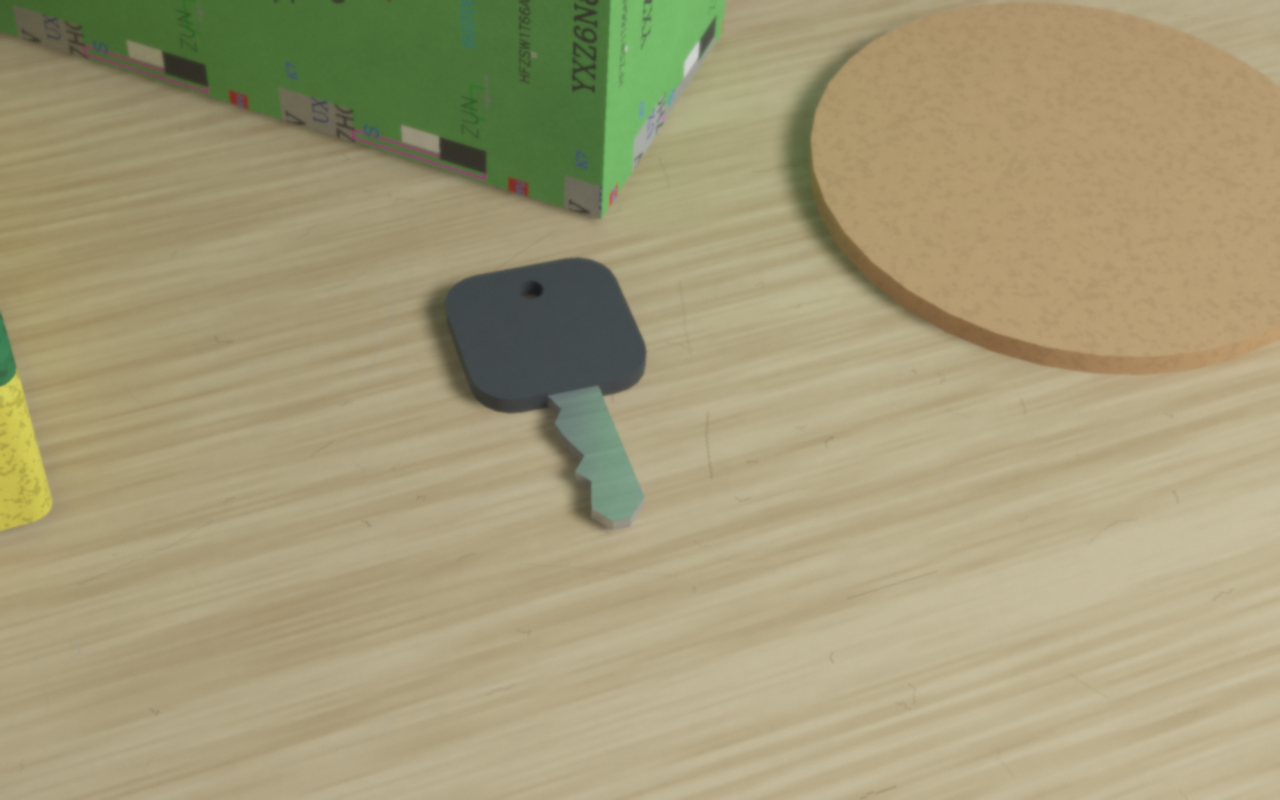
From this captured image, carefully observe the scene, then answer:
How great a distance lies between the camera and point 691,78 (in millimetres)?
343

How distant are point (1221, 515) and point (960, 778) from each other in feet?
0.201

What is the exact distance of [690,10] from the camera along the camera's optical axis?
1.078ft

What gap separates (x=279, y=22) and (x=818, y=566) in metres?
0.124

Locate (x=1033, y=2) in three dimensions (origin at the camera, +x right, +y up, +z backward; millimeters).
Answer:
(71, 71, -358)

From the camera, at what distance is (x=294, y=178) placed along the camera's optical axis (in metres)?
0.323

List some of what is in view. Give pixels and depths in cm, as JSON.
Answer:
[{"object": "key", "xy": [557, 363], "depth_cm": 29.3}]

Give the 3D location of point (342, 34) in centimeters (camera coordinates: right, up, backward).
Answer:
(-4.7, 5.7, -31.2)

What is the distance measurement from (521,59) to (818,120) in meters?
0.057

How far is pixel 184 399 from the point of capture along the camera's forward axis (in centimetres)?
28.9

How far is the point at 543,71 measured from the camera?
301mm

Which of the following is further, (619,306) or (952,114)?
(952,114)

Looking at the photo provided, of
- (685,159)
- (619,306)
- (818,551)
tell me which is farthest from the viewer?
(685,159)

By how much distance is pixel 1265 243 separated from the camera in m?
0.317

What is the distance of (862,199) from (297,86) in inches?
3.68

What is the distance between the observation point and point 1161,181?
326 millimetres

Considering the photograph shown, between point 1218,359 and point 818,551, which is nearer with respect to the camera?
point 818,551

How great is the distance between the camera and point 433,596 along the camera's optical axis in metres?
0.267
